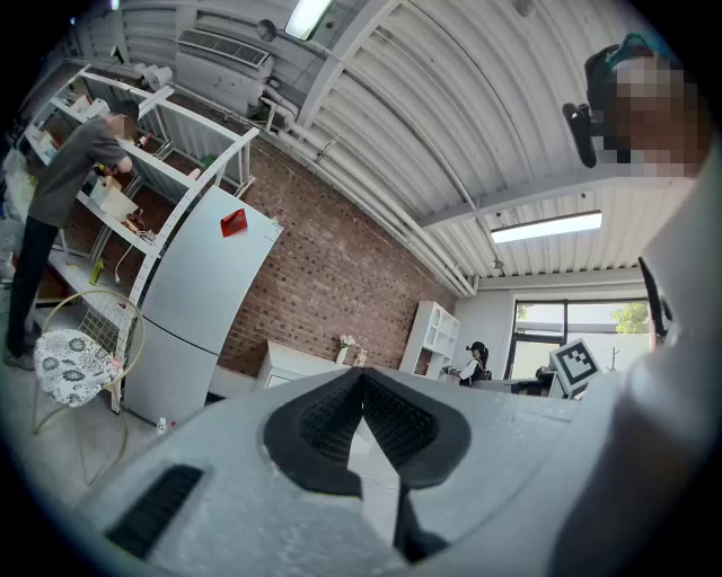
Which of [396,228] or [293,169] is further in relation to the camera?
[396,228]

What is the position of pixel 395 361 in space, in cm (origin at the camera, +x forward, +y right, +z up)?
(232.7, 48.1, -110.5)

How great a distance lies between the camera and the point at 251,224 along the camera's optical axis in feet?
2.846

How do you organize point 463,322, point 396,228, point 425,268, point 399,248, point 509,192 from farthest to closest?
point 463,322
point 425,268
point 399,248
point 396,228
point 509,192

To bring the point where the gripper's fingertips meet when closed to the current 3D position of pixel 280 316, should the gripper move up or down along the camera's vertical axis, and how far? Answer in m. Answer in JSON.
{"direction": "down", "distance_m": 0.240}

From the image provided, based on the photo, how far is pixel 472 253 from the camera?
2.577 meters

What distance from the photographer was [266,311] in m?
1.441

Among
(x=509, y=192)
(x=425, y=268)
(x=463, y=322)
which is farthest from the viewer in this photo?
(x=463, y=322)

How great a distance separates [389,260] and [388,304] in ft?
1.988

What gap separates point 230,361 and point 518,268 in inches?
164.10

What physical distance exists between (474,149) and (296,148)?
175.5cm

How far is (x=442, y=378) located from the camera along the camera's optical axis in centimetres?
249.5

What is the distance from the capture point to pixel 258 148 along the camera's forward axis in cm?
136.8

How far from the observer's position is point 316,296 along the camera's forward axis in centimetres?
172.1

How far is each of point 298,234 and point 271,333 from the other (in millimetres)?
994

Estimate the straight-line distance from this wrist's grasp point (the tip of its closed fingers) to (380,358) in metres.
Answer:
2.277

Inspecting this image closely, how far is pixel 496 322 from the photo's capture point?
102.15 inches

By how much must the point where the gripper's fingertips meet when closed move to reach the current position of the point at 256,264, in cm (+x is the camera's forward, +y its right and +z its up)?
(78.0, -61.5, 17.3)

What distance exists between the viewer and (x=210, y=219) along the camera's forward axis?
0.733 meters

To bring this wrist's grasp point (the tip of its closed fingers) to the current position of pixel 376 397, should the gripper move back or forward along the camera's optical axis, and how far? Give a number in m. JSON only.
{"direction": "back", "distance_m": 0.021}

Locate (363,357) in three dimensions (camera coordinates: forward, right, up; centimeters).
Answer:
(195.0, 2.0, -87.3)

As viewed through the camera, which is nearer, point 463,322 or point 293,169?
point 293,169

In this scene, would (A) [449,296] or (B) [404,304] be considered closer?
(B) [404,304]

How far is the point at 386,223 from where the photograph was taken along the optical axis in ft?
6.878

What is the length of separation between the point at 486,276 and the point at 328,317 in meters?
3.165

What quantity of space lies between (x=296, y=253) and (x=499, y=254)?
2.917 m

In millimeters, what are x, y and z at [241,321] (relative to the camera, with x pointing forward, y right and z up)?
(1312, -1060, -325)
